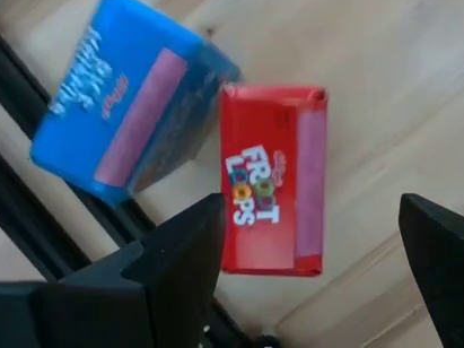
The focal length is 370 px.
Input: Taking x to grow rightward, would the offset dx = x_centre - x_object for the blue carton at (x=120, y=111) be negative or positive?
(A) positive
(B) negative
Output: (A)
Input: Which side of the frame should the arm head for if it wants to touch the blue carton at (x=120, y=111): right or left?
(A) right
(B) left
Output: (B)
